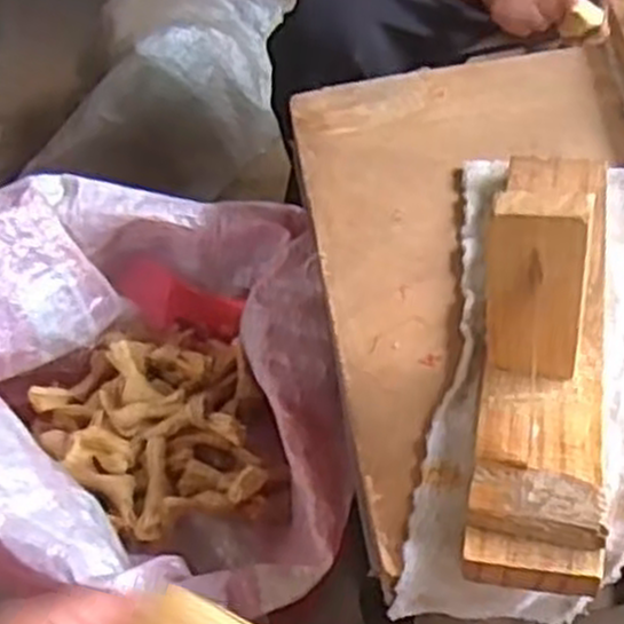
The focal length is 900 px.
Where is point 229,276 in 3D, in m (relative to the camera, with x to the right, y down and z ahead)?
(-0.068, -0.029, 0.758)

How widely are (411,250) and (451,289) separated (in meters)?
0.04

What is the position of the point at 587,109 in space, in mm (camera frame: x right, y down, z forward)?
(191, -140, 623)

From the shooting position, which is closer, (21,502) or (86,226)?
(21,502)

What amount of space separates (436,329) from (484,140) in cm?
17.3

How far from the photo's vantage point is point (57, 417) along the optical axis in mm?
708

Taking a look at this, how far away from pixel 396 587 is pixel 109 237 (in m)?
0.40

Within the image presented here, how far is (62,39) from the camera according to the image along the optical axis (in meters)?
1.73

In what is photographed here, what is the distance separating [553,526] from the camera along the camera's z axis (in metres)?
0.38

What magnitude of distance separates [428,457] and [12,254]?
362 mm

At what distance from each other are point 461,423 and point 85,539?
8.98 inches

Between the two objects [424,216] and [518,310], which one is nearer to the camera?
[518,310]

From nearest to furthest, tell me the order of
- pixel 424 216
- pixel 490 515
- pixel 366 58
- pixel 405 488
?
pixel 490 515 → pixel 405 488 → pixel 424 216 → pixel 366 58

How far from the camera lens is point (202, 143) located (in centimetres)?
130.2

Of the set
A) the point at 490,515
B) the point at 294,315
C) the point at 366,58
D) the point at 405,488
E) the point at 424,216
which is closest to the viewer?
the point at 490,515

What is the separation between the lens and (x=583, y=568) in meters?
0.37

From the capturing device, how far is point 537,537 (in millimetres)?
378

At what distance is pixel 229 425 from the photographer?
60.5cm

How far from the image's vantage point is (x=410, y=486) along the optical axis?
435mm

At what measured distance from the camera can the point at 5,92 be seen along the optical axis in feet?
5.40

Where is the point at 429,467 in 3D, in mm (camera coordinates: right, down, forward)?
(57, 76, 435)

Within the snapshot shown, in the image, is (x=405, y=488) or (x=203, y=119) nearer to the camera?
(x=405, y=488)

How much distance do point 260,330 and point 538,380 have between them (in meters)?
0.28
